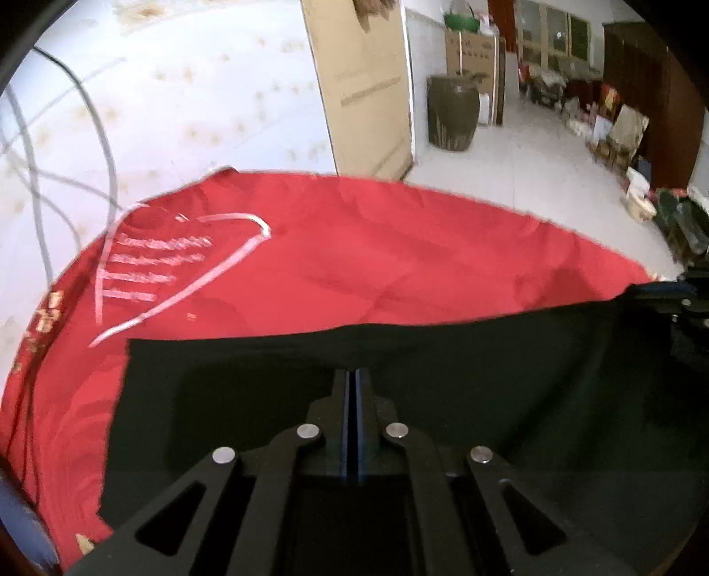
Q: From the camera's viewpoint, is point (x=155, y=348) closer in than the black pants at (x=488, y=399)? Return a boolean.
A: False
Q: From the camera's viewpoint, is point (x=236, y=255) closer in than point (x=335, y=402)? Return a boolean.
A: False
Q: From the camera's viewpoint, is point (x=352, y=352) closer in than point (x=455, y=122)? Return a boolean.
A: True
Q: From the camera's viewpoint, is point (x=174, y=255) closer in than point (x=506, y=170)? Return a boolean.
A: True
